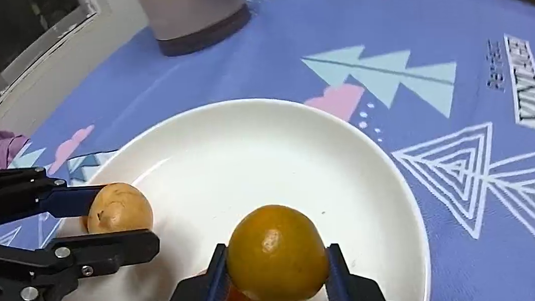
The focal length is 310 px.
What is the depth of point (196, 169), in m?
0.239
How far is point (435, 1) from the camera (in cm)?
35.3
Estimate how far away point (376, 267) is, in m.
0.152
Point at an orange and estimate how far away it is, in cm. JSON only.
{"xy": [276, 250], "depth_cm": 9.4}
